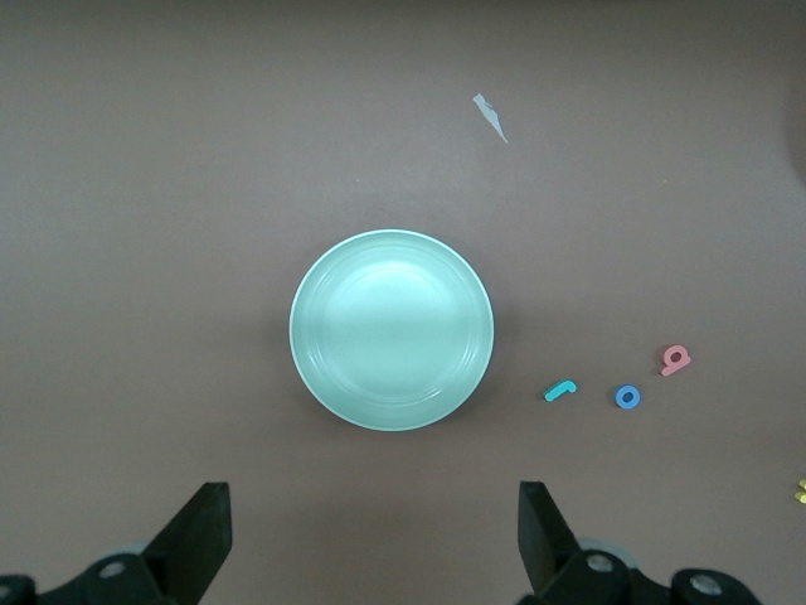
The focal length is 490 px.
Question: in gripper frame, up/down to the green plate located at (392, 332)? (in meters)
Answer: 0.009 meters up.

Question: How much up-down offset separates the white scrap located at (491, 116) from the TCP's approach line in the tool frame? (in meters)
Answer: 0.219 meters up.

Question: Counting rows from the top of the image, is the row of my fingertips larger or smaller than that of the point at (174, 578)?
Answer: Smaller.

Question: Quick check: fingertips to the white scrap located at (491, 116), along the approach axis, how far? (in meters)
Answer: ~0.326 meters.

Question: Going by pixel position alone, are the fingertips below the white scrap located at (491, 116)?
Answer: Yes.

